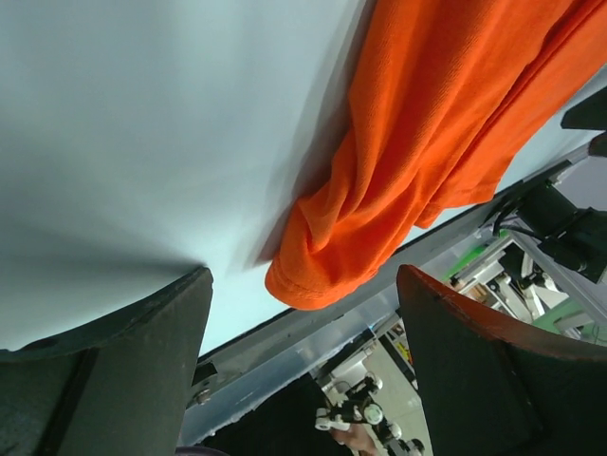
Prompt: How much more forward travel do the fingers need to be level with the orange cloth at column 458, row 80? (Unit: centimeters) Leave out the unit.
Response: 2.0

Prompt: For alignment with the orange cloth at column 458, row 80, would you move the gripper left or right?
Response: right

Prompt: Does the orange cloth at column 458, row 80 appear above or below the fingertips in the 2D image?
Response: above

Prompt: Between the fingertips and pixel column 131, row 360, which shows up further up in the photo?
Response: the fingertips

